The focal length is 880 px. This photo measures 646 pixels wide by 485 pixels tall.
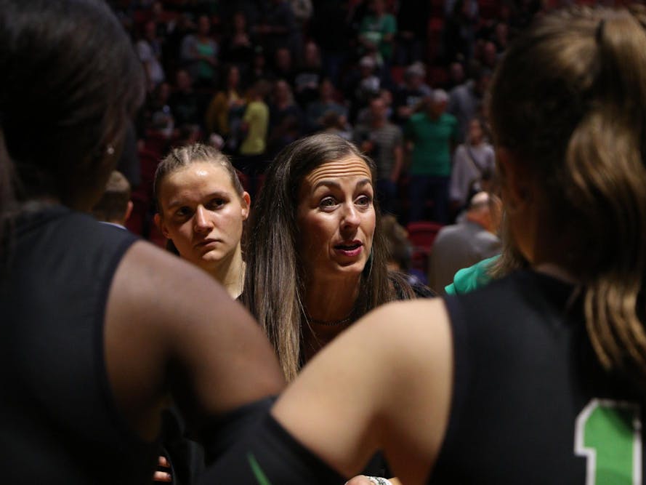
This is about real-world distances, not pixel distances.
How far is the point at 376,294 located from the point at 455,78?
10.6 meters

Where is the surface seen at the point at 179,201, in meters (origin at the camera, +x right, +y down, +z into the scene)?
(-0.53, -0.15, 3.29)

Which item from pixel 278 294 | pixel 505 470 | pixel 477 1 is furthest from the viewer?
pixel 477 1

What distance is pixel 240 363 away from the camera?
1204 mm

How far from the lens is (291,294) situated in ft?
9.41

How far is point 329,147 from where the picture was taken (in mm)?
2984

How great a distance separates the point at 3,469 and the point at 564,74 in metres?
0.90

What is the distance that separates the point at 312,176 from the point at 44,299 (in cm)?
184

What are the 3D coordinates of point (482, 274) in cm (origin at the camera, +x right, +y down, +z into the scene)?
(47, 9, 259)

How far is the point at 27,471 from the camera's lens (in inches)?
45.1

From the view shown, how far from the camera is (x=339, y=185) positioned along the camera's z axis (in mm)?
2922

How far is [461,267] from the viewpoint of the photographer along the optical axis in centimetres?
569

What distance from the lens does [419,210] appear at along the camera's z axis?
35.4ft

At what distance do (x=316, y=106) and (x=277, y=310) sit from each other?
904 cm

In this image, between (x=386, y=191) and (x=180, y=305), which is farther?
(x=386, y=191)

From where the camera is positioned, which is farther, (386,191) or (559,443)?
(386,191)

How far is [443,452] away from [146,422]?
40cm

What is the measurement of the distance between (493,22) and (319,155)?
39.9 ft

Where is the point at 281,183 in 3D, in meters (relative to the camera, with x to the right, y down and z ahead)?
(-0.14, -0.20, 3.00)

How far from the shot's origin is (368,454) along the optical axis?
1190 mm

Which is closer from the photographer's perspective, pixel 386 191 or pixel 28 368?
pixel 28 368

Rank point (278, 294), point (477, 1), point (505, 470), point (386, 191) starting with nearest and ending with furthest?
point (505, 470) → point (278, 294) → point (386, 191) → point (477, 1)

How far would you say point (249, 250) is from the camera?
3.03 metres
